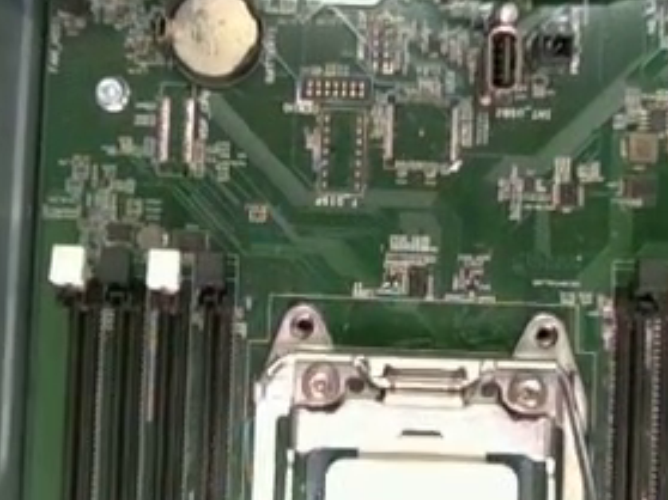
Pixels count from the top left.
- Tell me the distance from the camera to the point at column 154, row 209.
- 22cm
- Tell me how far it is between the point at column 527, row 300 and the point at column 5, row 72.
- 13cm
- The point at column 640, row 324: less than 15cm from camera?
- no
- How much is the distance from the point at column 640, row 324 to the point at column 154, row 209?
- 11cm
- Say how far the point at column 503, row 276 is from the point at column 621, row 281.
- 3cm
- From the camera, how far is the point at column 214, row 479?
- 22cm
